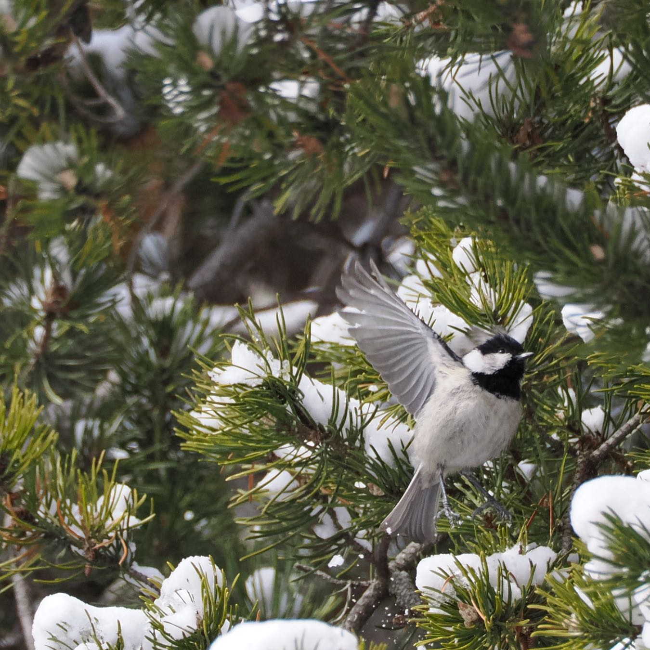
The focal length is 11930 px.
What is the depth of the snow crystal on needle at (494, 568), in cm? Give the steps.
Edges: (415, 581), (553, 563)
True size ≈ 6.6 cm
Apparent size = √((553 − 415)² + (581 − 563)²) = 139 px
Depth = focal length × true size / apparent size = 11930 × 6.6 / 139 = 566.5 cm
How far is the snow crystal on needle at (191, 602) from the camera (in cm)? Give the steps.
Edges: (209, 557), (164, 630)
True size ≈ 4.1 cm
Apparent size = √((209 − 164)² + (630 − 557)²) = 86 px
Depth = focal length × true size / apparent size = 11930 × 4.1 / 86 = 568.8 cm
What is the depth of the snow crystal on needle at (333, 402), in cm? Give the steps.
Edges: (298, 388), (360, 412)
True size ≈ 3.2 cm
Apparent size = √((360 − 298)² + (412 − 388)²) = 66 px
Depth = focal length × true size / apparent size = 11930 × 3.2 / 66 = 578.4 cm
